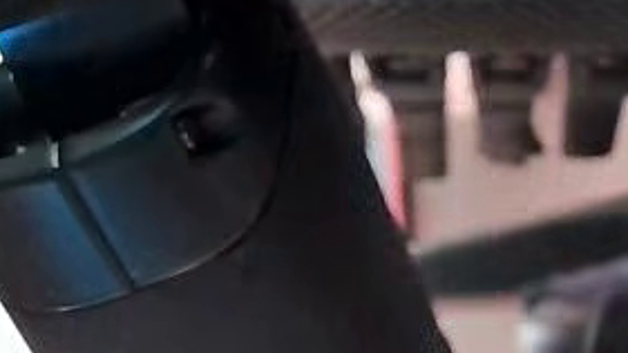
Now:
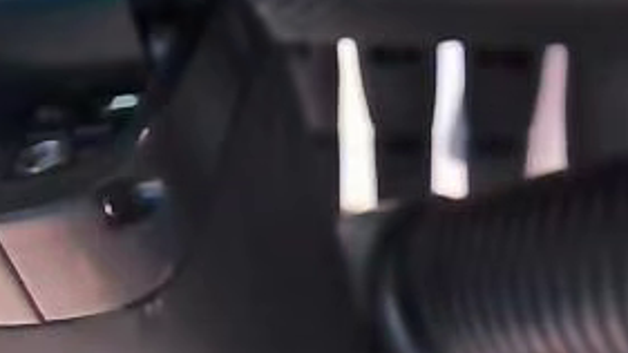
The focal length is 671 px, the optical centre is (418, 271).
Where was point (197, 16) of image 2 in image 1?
on the gripper
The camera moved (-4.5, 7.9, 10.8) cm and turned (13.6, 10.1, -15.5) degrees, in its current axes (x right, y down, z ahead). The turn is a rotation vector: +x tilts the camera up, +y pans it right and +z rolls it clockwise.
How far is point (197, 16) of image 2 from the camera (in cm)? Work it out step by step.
In image 1: it moves with the camera, so can't triangulate
Depth by eye ≈ 5.8 cm
